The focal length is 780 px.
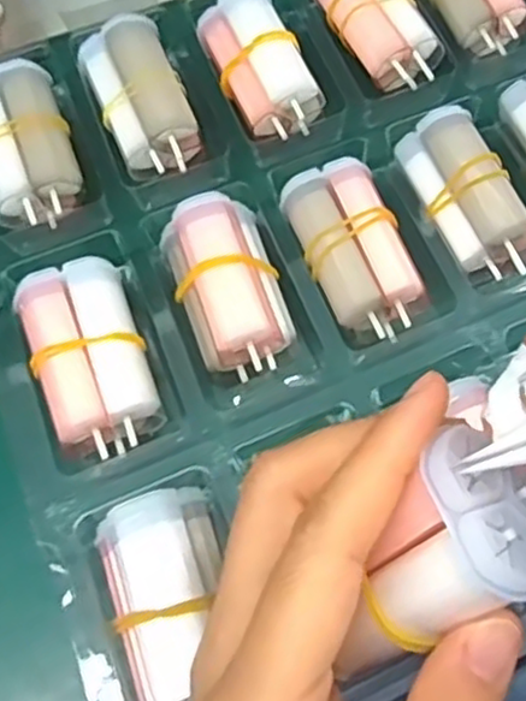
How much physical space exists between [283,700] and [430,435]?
0.058 m

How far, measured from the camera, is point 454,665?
0.170m

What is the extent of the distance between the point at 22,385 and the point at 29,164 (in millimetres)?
87

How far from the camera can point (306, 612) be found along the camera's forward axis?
0.160 meters

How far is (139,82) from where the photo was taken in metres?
0.317

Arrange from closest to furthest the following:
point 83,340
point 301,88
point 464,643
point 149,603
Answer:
1. point 464,643
2. point 149,603
3. point 83,340
4. point 301,88

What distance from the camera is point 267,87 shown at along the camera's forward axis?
0.312m

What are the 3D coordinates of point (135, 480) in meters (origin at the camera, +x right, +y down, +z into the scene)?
(-0.042, 0.043, 0.281)

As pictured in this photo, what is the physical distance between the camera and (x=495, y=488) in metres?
0.169

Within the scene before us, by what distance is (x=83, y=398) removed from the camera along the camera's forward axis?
0.272 m

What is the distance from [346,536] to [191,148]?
206 millimetres

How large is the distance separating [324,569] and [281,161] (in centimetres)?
20.6

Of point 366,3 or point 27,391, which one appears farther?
point 366,3

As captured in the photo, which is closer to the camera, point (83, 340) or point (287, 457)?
point (287, 457)

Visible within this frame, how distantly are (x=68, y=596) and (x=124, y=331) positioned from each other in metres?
0.089

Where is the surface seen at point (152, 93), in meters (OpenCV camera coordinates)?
(-0.045, -0.105, 0.315)

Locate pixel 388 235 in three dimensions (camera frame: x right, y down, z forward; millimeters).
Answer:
(47, -43, 285)

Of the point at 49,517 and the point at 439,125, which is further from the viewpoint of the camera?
the point at 439,125

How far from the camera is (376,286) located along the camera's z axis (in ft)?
0.910

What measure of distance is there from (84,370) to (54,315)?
2.4 centimetres

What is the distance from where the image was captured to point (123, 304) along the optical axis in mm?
292

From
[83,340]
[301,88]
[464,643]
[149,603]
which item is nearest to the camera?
[464,643]

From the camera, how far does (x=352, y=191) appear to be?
11.39 inches
